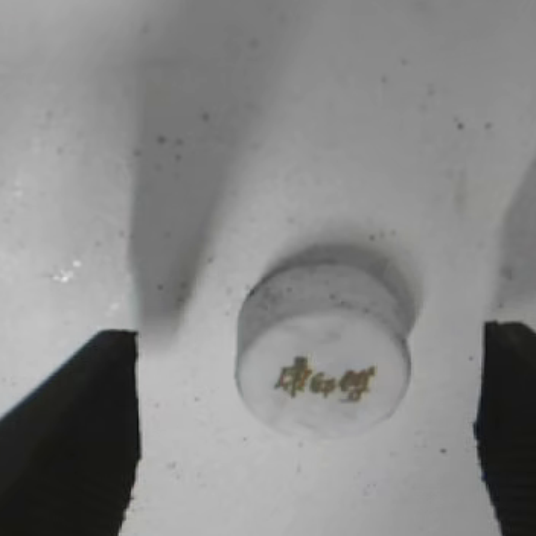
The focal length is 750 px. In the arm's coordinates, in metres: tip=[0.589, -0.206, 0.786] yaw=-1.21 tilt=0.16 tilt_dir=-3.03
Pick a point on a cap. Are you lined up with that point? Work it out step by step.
Cap: at (323, 352)
Spot straight below the gripper: (313, 382)
Error right in the picture ≈ 0.001 m
Error up in the picture ≈ 0.008 m
Picture right, in the arm's axes = (cos(yaw), sin(yaw)) = (cos(-1.21), sin(-1.21)) = (0.353, -0.936)
Picture up, in the arm's axes = (-sin(yaw), cos(yaw)) = (0.936, 0.353)
Move = error right · picture right + error up · picture up = 0.001 · (0.353, -0.936) + 0.008 · (0.936, 0.353) = (0.008, 0.002) m
Target = tip + move = (0.589, -0.206) + (0.008, 0.002) = (0.597, -0.204) m
Length of the move = √(0.008² + 0.002²) = 0.008 m
Lined up (within 0.02 m)? 0.008 < 0.02, so yes
